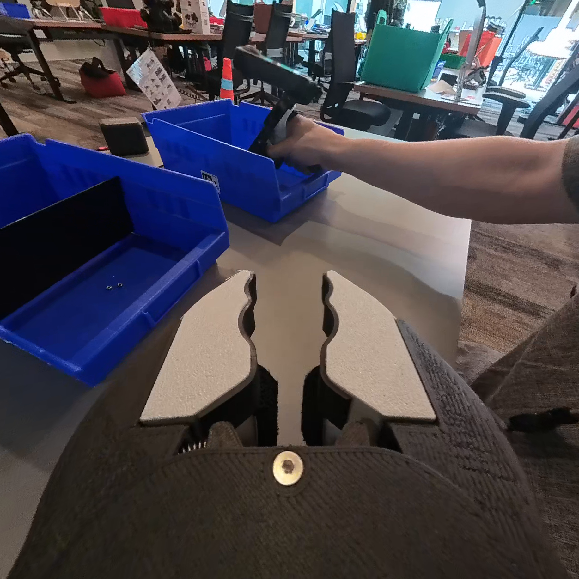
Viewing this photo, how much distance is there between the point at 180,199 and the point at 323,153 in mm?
221

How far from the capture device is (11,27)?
3056 mm

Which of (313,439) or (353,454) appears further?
(313,439)

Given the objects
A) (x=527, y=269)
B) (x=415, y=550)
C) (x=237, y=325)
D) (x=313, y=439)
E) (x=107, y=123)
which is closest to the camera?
(x=415, y=550)

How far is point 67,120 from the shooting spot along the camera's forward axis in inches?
108.86

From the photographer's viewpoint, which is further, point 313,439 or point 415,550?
point 313,439

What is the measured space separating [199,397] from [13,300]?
0.313 metres

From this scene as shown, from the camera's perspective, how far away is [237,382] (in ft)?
0.230

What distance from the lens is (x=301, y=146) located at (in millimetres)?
391

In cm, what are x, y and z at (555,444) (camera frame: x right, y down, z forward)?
(21.7, 12.6, 20.6)

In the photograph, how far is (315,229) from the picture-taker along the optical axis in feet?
1.356

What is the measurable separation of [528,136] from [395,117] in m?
1.344

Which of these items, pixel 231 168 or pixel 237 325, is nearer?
pixel 237 325

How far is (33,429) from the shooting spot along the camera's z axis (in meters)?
0.194

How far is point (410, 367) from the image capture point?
7.4cm

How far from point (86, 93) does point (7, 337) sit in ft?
16.720

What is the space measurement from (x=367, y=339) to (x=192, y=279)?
0.231 m

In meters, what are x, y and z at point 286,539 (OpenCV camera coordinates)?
(-0.001, 0.040, 0.040)

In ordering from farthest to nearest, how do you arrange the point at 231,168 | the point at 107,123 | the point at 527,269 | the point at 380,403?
the point at 527,269 → the point at 107,123 → the point at 231,168 → the point at 380,403

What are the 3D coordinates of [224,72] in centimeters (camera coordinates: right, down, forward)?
(-45.9, -152.9, 181.2)

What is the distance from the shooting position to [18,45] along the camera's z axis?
322.4cm

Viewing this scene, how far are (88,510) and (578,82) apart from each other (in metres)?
2.233

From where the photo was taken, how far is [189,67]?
10.090 feet
